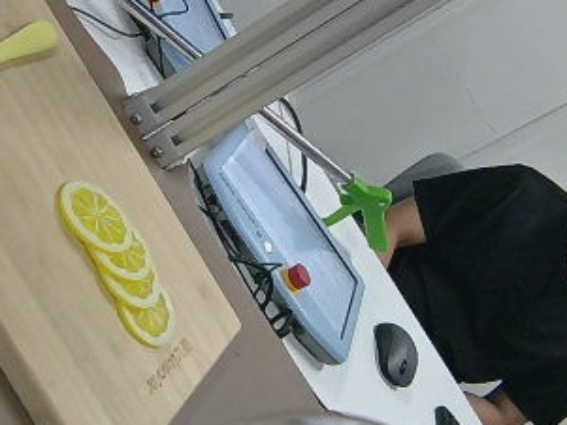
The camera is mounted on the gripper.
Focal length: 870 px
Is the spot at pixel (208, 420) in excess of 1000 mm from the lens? Nope.
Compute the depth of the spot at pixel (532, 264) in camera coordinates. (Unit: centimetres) 169.3
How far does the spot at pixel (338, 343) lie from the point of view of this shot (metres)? 1.077
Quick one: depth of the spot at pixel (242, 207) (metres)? 1.025
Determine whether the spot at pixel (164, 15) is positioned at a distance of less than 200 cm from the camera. Yep.
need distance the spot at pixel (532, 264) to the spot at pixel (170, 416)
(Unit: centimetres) 125.7
